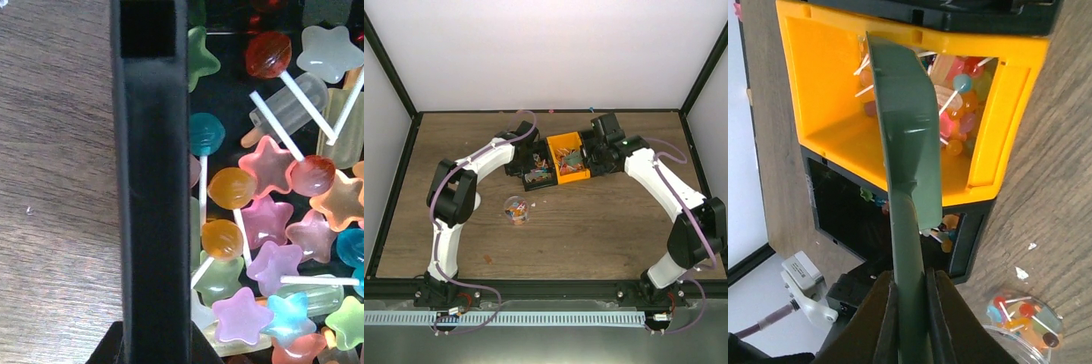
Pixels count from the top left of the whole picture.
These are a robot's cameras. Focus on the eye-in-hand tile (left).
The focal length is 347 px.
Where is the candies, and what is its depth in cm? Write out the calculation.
Pixel: (281, 264)
Edge pixels: (255, 280), (297, 245)
Apparent size = √((297 − 255)² + (280 − 245)²) = 55 px
Physical size ≈ 2.0 cm
Distance = focal length × physical size / apparent size = 347 × 2.0 / 55 = 12.6 cm
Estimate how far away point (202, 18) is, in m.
0.109
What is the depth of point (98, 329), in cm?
13.3
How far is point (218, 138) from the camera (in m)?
0.117
